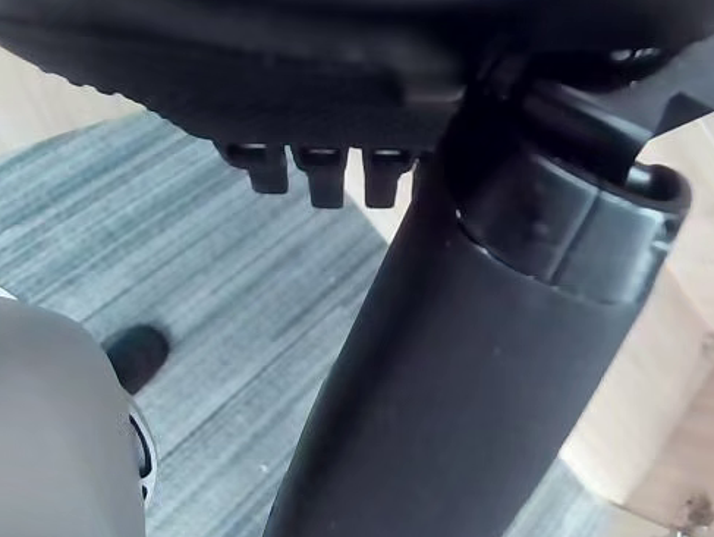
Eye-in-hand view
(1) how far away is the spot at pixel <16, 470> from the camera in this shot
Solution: 15.3cm
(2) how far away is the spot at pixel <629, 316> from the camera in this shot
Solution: 5.7cm
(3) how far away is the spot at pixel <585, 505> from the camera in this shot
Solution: 69.7cm
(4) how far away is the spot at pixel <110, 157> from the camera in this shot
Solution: 58.0cm
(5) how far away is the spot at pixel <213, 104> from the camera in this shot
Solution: 6.5cm
